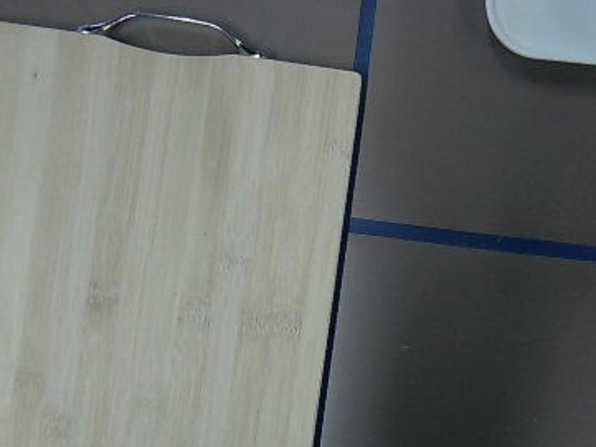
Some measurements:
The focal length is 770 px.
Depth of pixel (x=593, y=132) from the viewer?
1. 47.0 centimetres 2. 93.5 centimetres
1
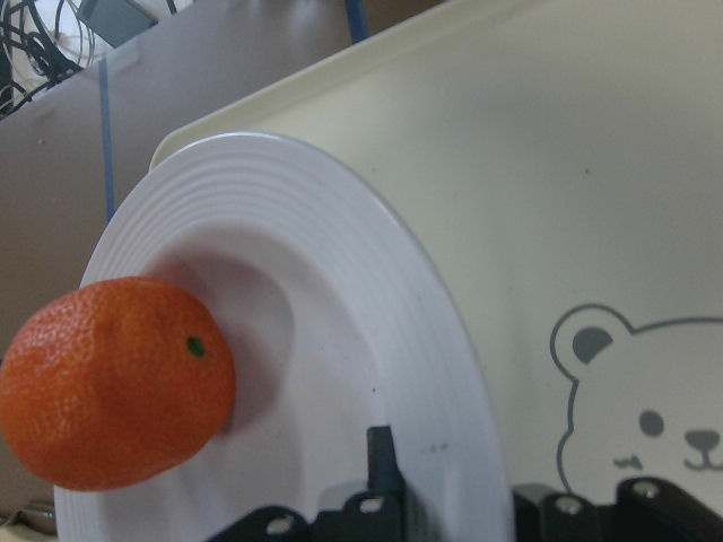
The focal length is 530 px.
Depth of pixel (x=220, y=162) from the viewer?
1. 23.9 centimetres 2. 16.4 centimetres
2
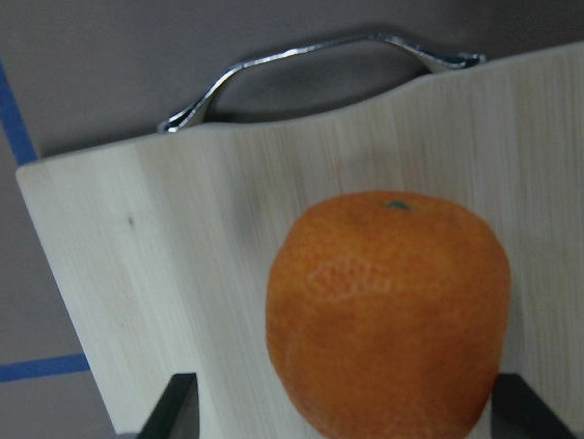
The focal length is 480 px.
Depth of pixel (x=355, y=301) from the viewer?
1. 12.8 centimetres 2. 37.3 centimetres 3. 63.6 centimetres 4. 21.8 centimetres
1
